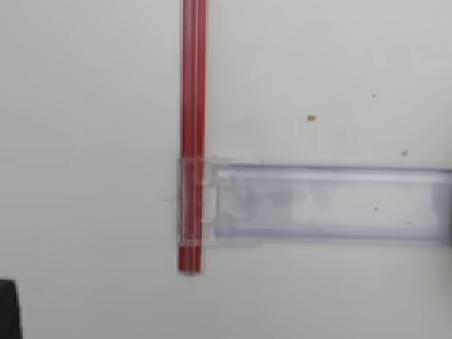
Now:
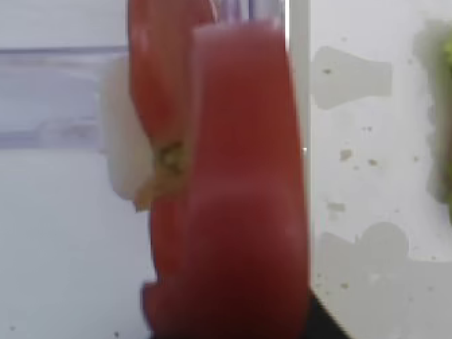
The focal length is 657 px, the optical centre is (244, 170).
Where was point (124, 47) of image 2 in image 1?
out of view
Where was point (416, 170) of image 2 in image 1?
out of view
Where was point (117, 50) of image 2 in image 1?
out of view
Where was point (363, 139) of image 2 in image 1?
out of view
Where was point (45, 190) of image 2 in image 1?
out of view
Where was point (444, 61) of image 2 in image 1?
out of view
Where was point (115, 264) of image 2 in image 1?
out of view
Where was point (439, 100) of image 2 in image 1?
out of view
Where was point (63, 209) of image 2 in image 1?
out of view
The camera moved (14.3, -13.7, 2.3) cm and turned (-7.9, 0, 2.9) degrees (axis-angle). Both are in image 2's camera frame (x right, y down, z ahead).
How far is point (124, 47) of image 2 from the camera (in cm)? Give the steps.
Match in image 1: out of view, so can't triangulate
Estimated depth ≈ 22.1 cm
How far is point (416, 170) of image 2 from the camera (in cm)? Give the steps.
Match in image 1: out of view, so can't triangulate
Estimated depth ≈ 23.0 cm
